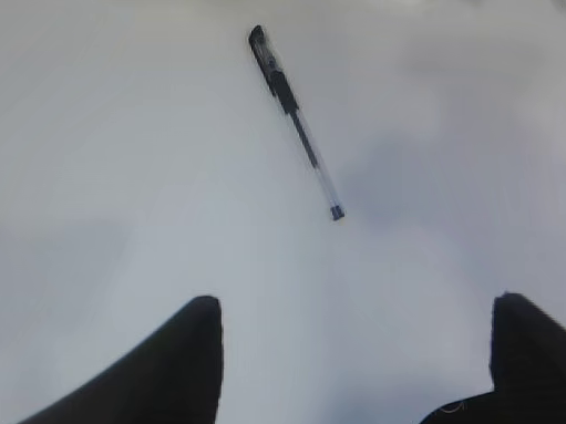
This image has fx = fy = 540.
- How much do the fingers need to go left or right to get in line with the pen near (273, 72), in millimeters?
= left by 58
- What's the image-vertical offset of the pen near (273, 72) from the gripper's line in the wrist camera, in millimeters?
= up by 12
